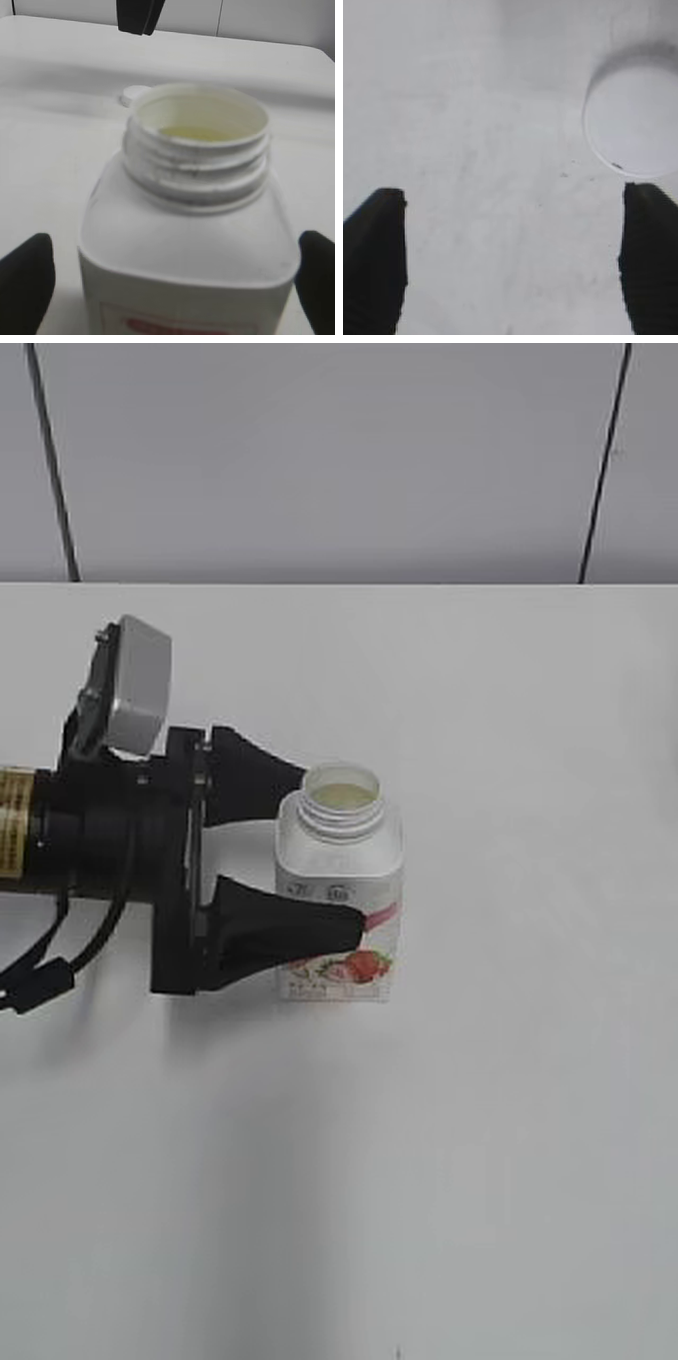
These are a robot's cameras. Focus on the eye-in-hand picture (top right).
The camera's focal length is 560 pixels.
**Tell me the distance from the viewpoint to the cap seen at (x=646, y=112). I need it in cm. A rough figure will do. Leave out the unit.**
18

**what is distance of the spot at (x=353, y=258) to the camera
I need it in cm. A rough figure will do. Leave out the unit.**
9

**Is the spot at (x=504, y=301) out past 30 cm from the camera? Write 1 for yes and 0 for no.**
0

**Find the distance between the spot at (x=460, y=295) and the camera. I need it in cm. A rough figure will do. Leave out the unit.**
24

